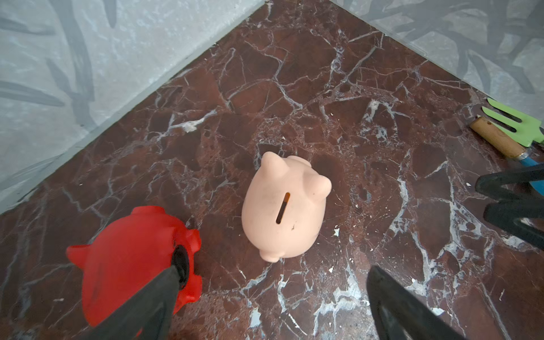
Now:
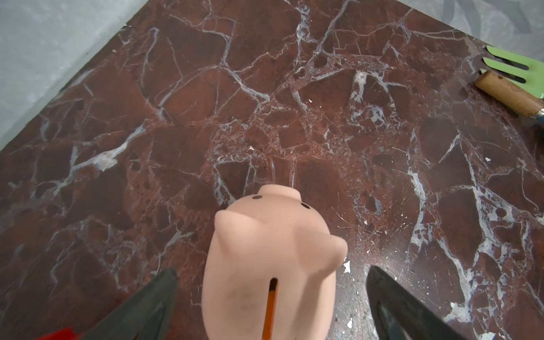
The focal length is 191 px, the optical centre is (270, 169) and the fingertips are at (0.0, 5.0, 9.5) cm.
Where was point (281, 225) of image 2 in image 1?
[297, 169]
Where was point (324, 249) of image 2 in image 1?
[319, 182]
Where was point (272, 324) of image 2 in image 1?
[283, 214]
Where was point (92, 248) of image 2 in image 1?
[174, 176]
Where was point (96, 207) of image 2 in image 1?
[179, 153]
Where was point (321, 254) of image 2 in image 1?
[316, 185]
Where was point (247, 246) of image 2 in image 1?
[277, 174]
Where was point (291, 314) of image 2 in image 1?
[294, 211]
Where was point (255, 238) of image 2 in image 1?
[282, 171]
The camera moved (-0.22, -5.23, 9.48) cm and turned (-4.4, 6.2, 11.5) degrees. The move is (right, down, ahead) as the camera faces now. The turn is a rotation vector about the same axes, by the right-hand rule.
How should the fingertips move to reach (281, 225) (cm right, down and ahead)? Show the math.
In image 1: (297, 169)
Lens distortion: small
With the camera's turn undone = (297, 169) rotated by (4.4, -6.2, -11.5) degrees = (274, 151)
Disparity in y = 151 − 225 = -74 px
Pixels from centre = 151 − 169 = -18 px
Depth = (focal length × move down − pixels from centre × move ahead) ÷ disparity = (191 × (-5.23) − (-18) × 9.48) ÷ (-74) = (-998.93 − (-170.64)) ÷ (-74) = -828.29 ÷ (-74) = 11.2 cm
Right of the camera ≈ 0.6 cm
Down from the camera ≈ 3.1 cm
From the fingertips = (right, down, depth) − fingertips = (0.6, 3.1, 11.2) − (0.0, 5.0, 9.5) = (0.6, -1.9, 1.7) cm
Between the fingers? no
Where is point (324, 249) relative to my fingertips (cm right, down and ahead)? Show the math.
In image 1: (319, 182)
Lens distortion: small
With the camera's turn undone = (319, 182) rotated by (4.4, -6.2, -11.5) degrees = (298, 160)
Disparity in y = 160 − 249 = -89 px
Pixels from centre = 160 − 169 = -9 px
Depth = (focal length × move down − pixels from centre × move ahead) ÷ disparity = (191 × (-5.23) − (-9) × 9.48) ÷ (-89) = (-998.93 − (-85.32)) ÷ (-89) = -913.61 ÷ (-89) = 10.3 cm
Right of the camera ≈ 2.9 cm
Down from the camera ≈ 4.0 cm
From the fingertips = (right, down, depth) − fingertips = (2.9, 4.0, 10.3) − (0.0, 5.0, 9.5) = (2.9, -1.0, 0.8) cm
Between the fingers? maybe
